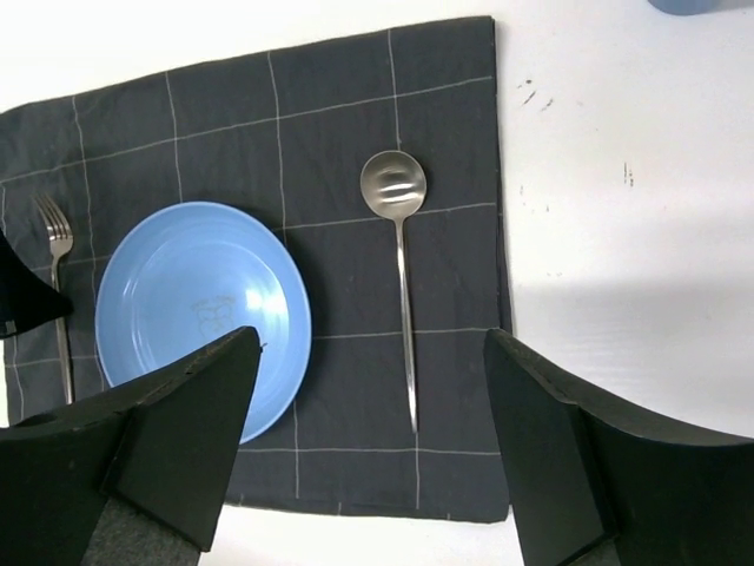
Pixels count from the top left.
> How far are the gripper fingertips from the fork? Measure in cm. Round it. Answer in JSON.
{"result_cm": 42}
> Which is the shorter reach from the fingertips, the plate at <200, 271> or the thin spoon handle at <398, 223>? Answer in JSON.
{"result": "thin spoon handle"}
